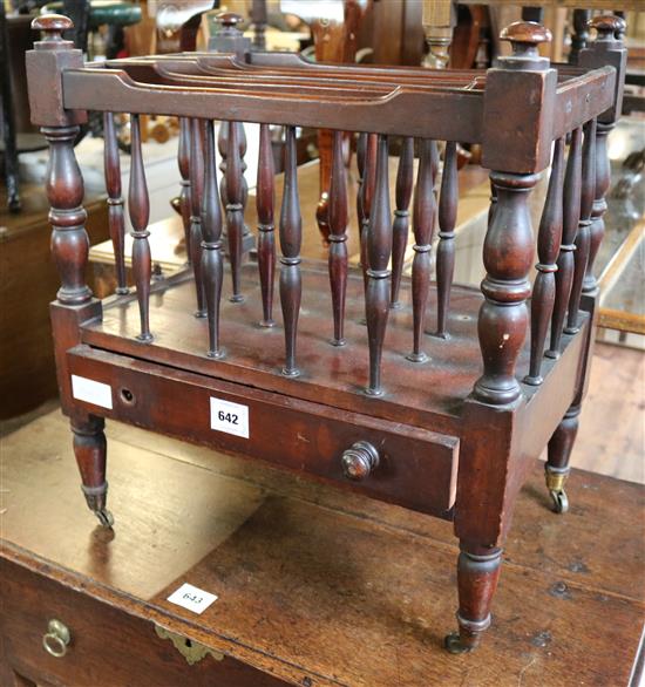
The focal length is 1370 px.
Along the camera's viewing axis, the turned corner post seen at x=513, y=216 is 1.07m out.
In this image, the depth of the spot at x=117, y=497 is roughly 1.50m.
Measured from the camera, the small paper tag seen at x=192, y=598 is 1.32m away.
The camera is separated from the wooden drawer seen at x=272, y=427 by 1.22m.
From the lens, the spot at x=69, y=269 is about 1.29m away.
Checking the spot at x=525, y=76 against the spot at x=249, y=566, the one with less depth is the spot at x=525, y=76.
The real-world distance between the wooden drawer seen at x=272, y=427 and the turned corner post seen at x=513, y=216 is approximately 0.30m.
